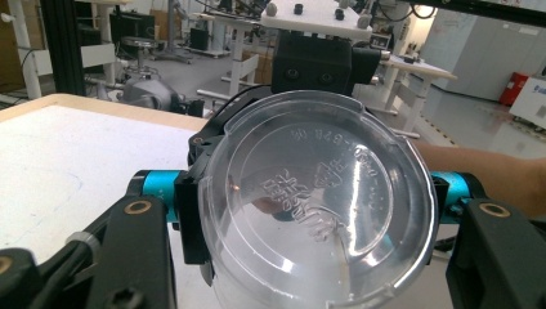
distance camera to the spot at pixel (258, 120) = 94 mm
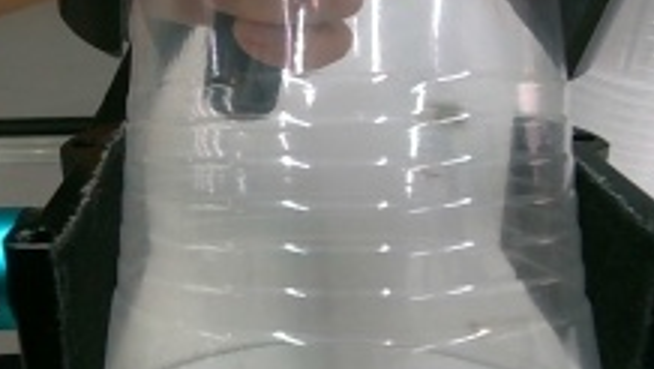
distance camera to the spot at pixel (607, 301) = 85 mm
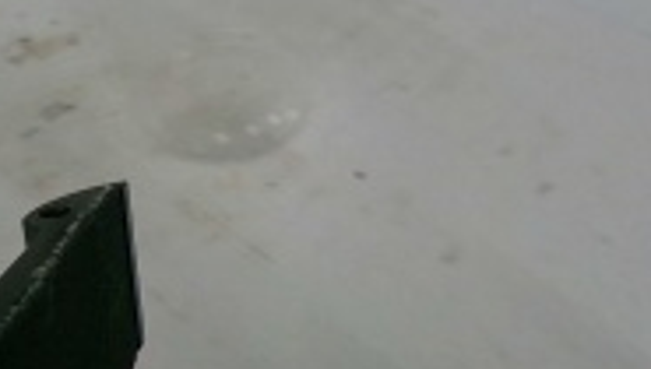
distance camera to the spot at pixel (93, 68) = 213 mm
